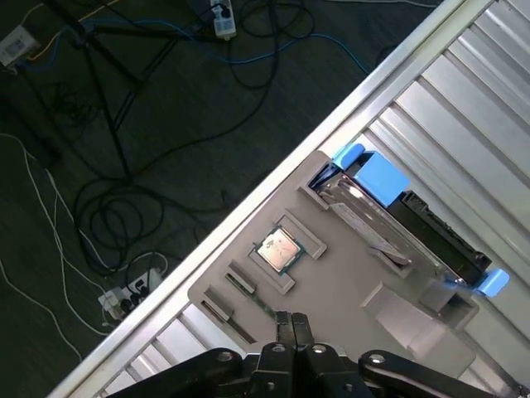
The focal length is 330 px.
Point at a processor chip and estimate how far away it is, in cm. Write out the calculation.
Pixel: (278, 249)
Endpoints: (266, 237), (291, 262)
Apparent span = sqrt((291 - 266)^2 + (262 - 237)^2) = 35 px
Real span ≈ 3.5 cm
Depth = focal length * real span / apparent span = 330 * 3.5 / 35 = 33.0 cm
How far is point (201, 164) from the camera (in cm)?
115.6
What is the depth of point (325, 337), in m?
0.331
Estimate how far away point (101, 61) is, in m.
1.168
